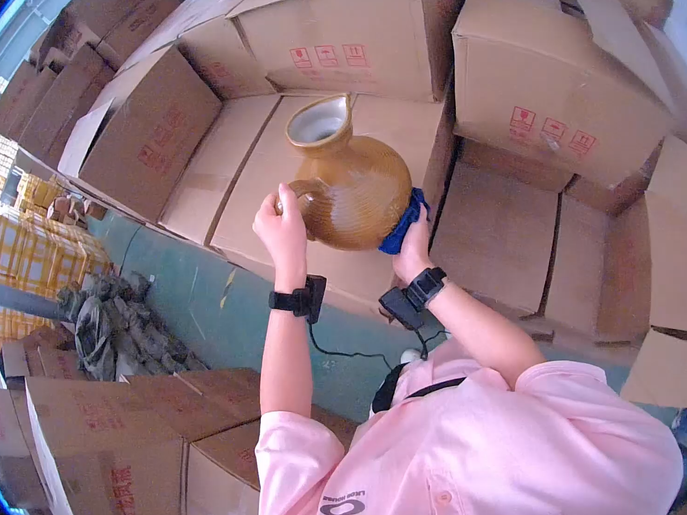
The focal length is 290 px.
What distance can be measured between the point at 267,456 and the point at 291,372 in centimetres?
11.8

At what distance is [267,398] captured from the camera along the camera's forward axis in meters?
0.336

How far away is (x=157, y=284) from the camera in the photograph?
2.113 m

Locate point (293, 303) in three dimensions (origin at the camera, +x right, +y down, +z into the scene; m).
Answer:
(-0.063, 0.058, 0.354)

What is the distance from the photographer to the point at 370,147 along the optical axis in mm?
398

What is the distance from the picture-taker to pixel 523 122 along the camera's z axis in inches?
18.31

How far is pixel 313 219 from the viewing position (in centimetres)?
42.6

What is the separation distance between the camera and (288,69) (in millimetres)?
630

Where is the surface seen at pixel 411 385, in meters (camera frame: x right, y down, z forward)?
(0.111, 0.216, 0.436)

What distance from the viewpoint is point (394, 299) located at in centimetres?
40.5

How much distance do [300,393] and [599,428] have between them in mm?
349

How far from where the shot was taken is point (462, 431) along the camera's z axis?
0.220m

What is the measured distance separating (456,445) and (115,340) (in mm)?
2012

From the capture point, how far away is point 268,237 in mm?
358

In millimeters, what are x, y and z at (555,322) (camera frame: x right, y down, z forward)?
(703, 220, 745)

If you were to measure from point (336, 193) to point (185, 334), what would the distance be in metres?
1.922
